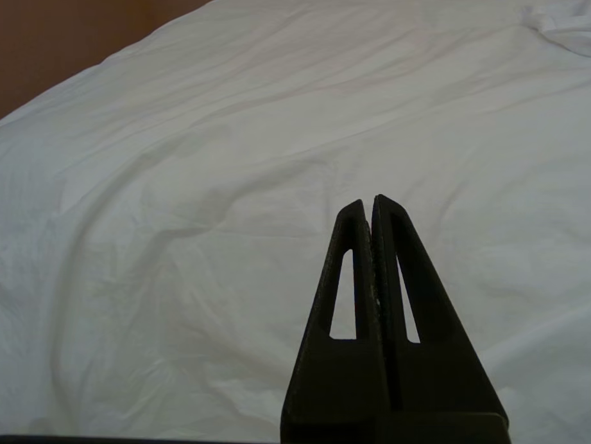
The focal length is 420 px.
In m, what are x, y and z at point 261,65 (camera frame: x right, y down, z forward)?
(-0.052, -0.253, 0.683)

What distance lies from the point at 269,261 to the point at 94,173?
21.8cm

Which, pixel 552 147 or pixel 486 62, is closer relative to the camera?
pixel 552 147

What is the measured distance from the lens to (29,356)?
45.3 centimetres

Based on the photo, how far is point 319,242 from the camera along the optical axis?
38.3cm

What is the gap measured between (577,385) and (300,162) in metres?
0.31

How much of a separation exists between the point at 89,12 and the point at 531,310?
7.823 feet

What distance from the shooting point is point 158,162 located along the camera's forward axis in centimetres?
45.1

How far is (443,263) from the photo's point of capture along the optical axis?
0.36 m

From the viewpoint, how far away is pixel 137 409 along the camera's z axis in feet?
1.54

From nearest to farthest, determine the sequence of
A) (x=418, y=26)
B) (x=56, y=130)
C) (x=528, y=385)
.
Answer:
(x=528, y=385) → (x=56, y=130) → (x=418, y=26)

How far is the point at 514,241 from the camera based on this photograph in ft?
1.13

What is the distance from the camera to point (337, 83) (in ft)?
1.75

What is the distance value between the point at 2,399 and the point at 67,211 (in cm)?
21.8

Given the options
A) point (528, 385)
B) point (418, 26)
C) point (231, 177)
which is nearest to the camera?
point (528, 385)

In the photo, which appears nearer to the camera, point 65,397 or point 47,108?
point 65,397

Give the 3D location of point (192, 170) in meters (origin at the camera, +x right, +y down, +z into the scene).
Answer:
(-0.102, -0.052, 0.434)

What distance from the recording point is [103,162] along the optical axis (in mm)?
471

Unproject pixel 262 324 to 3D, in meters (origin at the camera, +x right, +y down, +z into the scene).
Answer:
(-0.029, 0.096, 0.391)

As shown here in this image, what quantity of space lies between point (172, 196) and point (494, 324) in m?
0.32

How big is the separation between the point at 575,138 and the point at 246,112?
1.112 ft

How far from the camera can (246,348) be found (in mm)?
396

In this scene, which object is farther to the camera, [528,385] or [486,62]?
[486,62]
